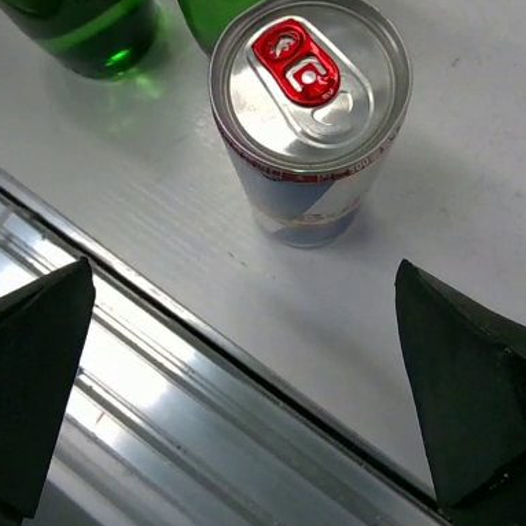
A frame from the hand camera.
Quick one: fingertip distance to the metal rail at pixel 127,352 (mm)?
133
